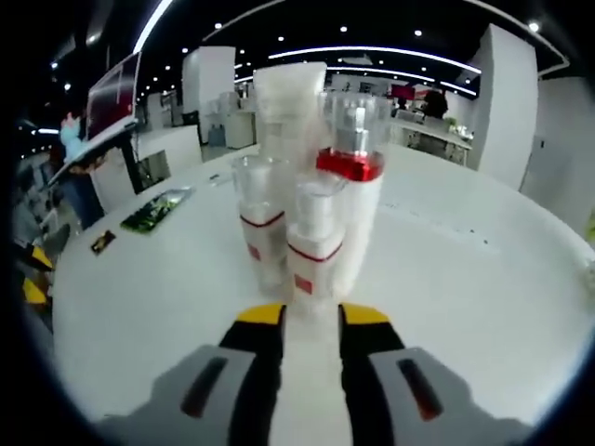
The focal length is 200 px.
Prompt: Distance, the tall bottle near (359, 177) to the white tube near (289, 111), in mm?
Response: About 63 millimeters

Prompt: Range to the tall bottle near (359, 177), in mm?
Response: About 102 millimeters

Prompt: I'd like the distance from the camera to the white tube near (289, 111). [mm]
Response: About 114 millimeters

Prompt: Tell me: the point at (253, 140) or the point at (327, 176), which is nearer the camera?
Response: The point at (327, 176)

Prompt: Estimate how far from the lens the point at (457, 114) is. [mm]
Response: About 3430 millimeters

